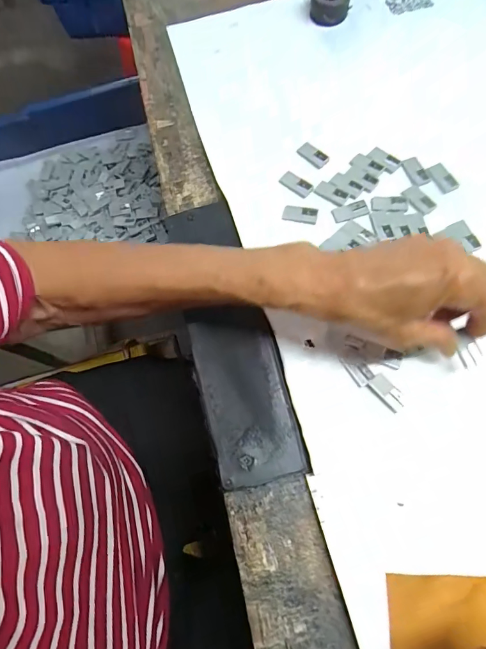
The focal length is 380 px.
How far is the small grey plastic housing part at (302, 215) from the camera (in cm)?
31.3
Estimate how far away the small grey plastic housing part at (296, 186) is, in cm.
32.2
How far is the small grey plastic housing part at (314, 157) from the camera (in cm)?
33.2
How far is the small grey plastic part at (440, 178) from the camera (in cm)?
31.7
